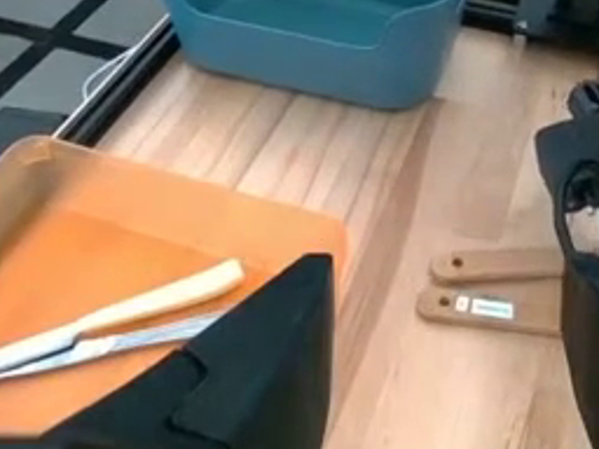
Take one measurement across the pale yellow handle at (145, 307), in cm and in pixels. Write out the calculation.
Actual size ≈ 11.2 cm
Edge pixels: (78, 333), (242, 271)
Apparent size = sqrt((242 - 78)^2 + (333 - 271)^2) = 175 px
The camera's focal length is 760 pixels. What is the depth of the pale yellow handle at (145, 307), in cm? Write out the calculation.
Distance = focal length * actual size / apparent size = 760 * 11.2 / 175 = 48.6 cm
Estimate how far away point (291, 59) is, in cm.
64.8
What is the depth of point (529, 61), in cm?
72.8
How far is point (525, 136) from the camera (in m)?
0.652
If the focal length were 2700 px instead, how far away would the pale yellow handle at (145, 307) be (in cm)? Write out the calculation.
Distance = focal length * actual size / apparent size = 2700 * 11.2 / 175 = 172.8 cm
